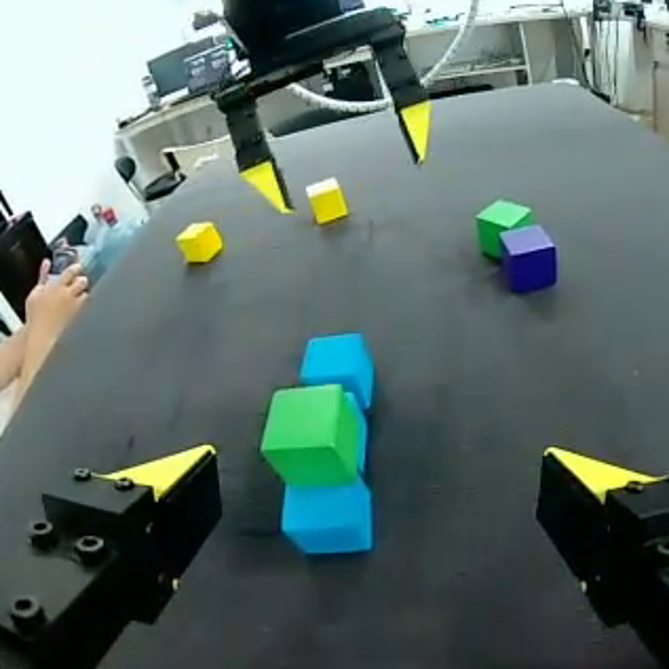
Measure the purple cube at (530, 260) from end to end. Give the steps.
True size ≈ 4.1 cm
Endpoints: (522, 226), (537, 288)
Apparent size = √((537 - 522)² + (288 - 226)²) = 64 px
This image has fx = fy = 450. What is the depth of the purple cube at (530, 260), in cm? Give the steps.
Distance from the camera = focal length × true size / apparent size = 450 × 4.1 / 64 = 28.8 cm
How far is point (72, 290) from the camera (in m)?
0.652
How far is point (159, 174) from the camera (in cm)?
275.8
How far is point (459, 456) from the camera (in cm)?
20.0
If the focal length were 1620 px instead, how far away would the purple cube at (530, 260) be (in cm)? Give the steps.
Distance from the camera = focal length × true size / apparent size = 1620 × 4.1 / 64 = 103.8 cm
